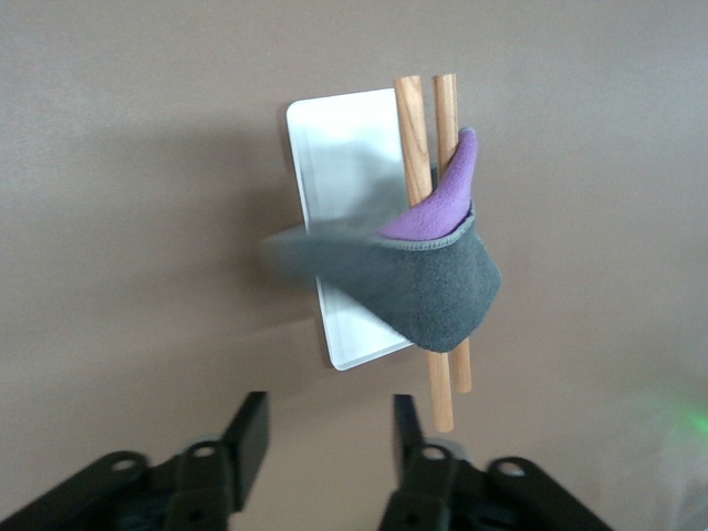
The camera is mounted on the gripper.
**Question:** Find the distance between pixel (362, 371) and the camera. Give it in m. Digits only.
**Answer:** 0.426

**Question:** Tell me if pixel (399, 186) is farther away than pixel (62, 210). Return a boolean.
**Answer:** true

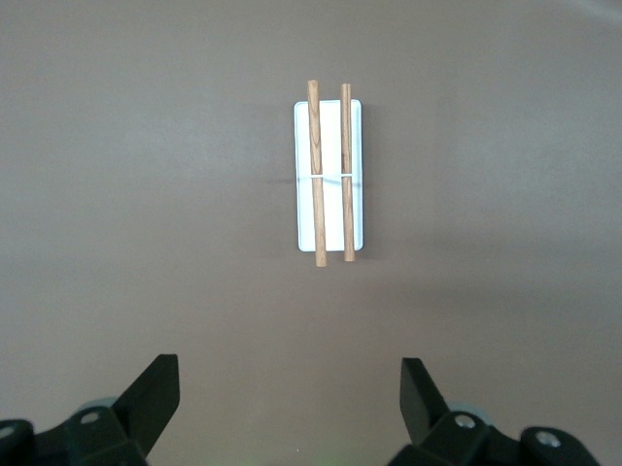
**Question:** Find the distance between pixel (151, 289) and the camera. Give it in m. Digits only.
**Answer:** 0.652

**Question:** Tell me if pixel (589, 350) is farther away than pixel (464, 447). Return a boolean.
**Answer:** true

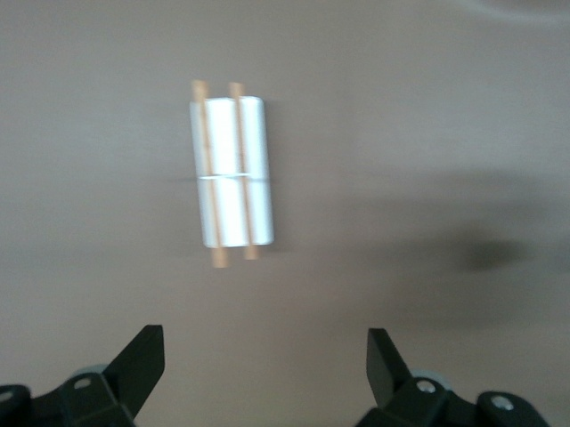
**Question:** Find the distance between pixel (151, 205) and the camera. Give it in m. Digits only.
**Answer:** 0.570

